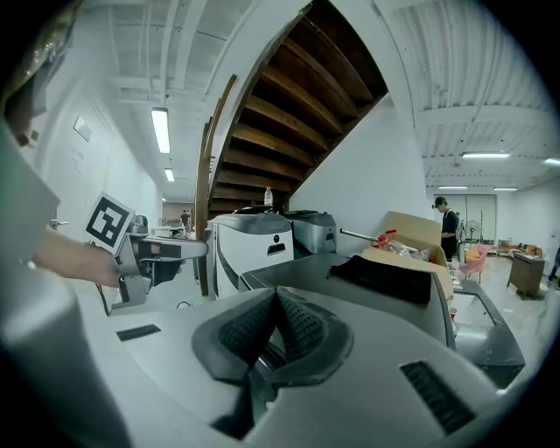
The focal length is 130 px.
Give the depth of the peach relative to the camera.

not in view

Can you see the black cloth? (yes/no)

yes

